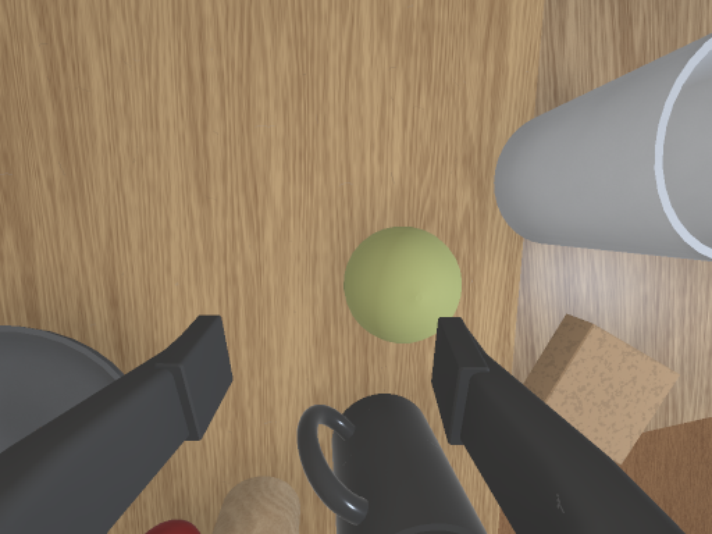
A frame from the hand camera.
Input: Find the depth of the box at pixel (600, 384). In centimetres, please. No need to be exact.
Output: ~20 cm
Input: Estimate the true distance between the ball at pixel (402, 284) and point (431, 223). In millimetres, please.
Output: ~74 mm
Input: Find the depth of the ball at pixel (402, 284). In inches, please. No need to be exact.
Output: ~6 in
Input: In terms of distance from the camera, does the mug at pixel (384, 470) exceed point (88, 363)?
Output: nope
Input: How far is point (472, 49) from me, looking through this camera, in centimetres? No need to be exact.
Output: ~19 cm
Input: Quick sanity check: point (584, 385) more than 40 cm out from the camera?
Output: nope
